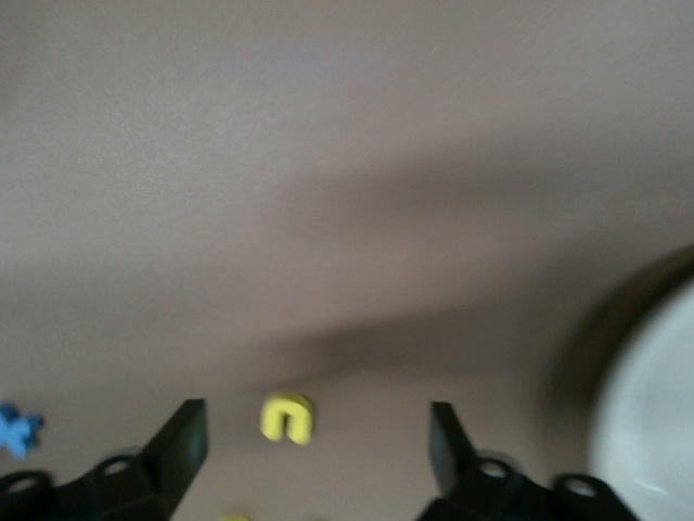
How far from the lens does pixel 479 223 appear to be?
195 mm

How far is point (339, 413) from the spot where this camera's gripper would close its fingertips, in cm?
6.1

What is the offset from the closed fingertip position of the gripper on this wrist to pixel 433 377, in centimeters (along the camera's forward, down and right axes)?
(5.1, -0.1, 5.3)

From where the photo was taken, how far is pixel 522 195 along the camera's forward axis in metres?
0.191

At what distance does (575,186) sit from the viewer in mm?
189

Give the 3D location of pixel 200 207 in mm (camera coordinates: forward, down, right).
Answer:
(199, -26, -71)

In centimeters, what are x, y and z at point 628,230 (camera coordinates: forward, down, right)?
(19.1, -1.5, 12.8)

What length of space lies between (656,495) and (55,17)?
1.200 feet

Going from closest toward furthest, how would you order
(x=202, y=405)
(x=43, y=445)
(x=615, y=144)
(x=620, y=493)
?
(x=202, y=405) < (x=615, y=144) < (x=620, y=493) < (x=43, y=445)

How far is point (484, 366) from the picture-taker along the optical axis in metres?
0.211

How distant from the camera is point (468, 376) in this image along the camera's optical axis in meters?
0.213

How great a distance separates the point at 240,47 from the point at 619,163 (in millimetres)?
175

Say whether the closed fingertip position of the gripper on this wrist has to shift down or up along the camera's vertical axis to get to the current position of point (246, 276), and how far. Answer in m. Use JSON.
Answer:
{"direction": "up", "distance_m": 0.053}

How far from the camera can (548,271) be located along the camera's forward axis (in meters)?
0.198

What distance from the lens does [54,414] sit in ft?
0.754

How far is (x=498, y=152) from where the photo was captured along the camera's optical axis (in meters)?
0.187

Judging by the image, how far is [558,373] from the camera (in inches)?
8.27

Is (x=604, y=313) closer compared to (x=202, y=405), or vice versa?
(x=202, y=405)

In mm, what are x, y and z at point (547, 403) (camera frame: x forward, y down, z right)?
(214, 72, 101)

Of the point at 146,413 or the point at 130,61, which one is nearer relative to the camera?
the point at 130,61

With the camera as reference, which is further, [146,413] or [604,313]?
[146,413]

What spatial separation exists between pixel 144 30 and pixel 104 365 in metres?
0.166

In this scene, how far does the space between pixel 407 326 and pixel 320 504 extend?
0.118 m

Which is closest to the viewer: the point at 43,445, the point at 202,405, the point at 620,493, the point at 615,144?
the point at 202,405

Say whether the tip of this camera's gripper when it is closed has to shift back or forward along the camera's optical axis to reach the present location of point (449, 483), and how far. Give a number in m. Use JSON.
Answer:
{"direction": "back", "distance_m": 0.044}

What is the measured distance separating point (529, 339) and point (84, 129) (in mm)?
235

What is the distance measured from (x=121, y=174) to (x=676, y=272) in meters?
0.265
